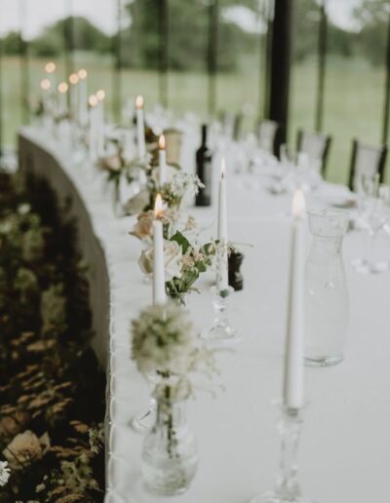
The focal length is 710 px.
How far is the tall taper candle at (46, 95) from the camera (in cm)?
677.7
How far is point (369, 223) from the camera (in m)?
2.62
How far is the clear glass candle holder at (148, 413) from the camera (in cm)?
141.1
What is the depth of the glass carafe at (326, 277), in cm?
162.5
